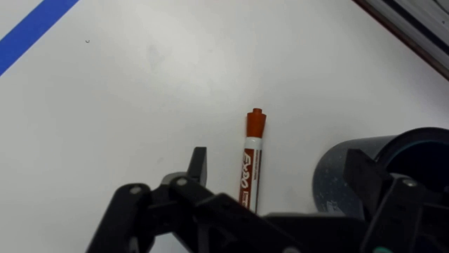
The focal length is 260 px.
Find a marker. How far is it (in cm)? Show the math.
Pixel: (256, 118)
Opposite edges: (242, 159), (260, 161)
Apparent size = sqrt((260 - 242)^2 + (161 - 159)^2) = 18 px
Physical size: about 1.7 cm
Depth = focal length * physical size / apparent size = 260 * 1.7 / 18 = 24.6 cm
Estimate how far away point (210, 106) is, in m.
0.256
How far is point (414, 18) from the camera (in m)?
0.265
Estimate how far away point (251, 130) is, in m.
0.251
